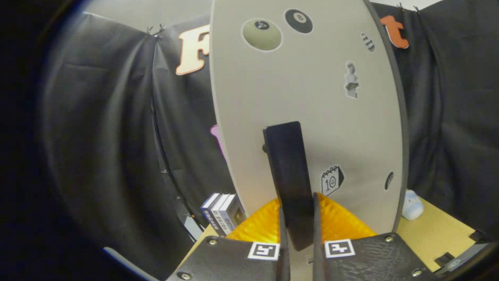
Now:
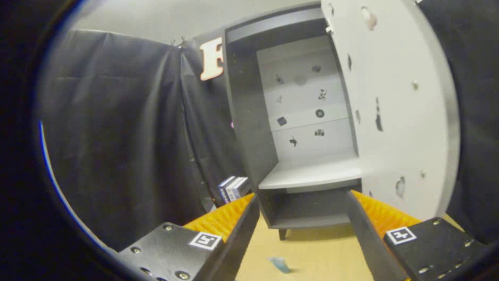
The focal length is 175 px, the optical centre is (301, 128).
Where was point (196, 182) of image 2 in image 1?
[171, 196]
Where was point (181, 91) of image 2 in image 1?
[151, 88]
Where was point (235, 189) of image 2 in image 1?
[223, 210]
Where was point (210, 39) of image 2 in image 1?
[192, 28]
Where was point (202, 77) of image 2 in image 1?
[177, 71]
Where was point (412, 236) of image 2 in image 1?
on the gripper
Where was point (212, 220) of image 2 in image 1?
on the gripper
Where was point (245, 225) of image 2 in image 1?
on the gripper
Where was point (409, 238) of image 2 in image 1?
on the gripper
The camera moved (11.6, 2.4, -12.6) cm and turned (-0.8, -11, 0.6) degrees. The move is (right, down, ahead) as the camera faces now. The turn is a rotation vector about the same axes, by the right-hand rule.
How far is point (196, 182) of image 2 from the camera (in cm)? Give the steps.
In image 1: (171, 196)
Lens distortion: too large to triangulate
Depth ≈ 95.3 cm
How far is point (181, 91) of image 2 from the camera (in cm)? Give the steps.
In image 1: (151, 88)
Lens distortion: too large to triangulate
Depth ≈ 90.3 cm
